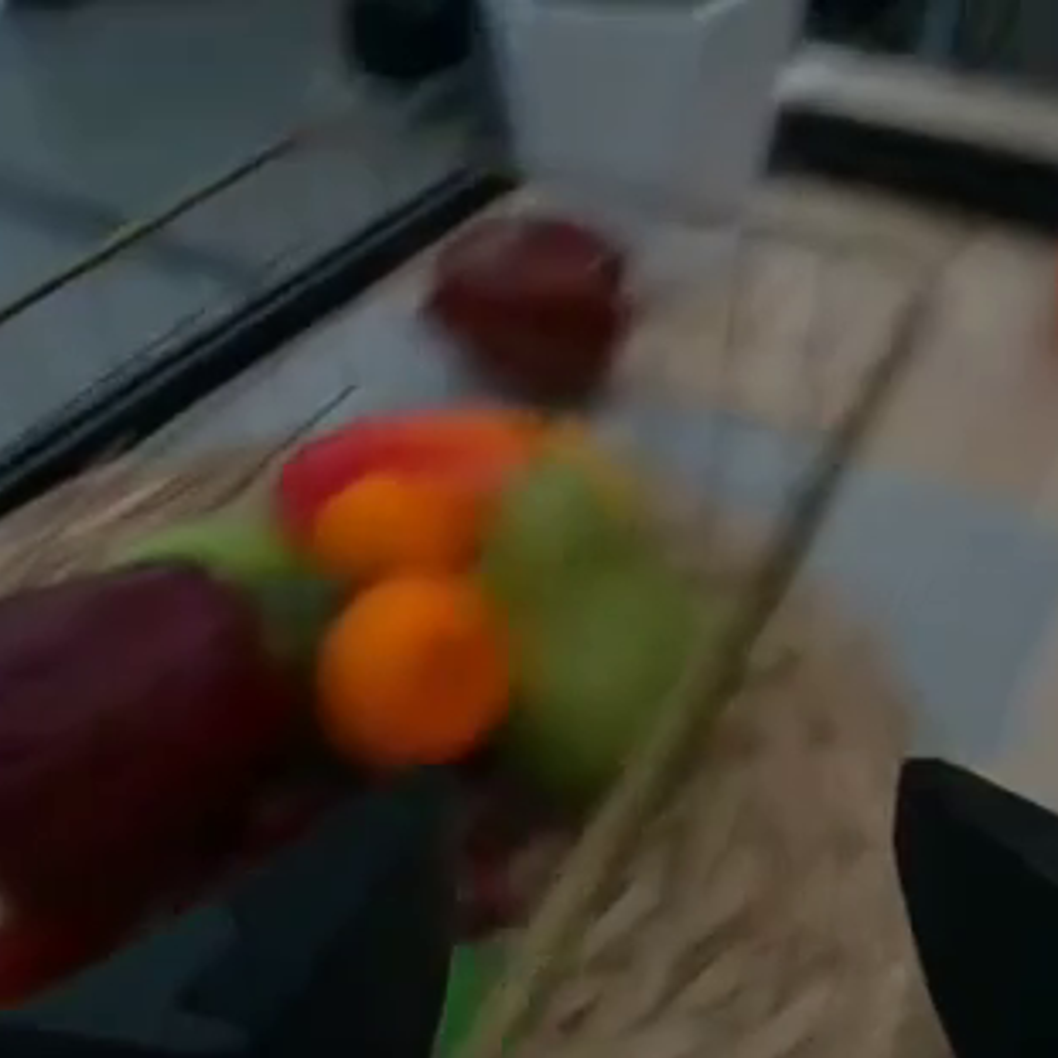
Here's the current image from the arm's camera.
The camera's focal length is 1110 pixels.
The z-distance from the camera to the orange fruit at [414, 660] is 25 centimetres.
In real life, the green fruit at [609, 636] is about 7 centimetres long.
The camera is separated from the green fruit at [609, 636] by 29 centimetres.
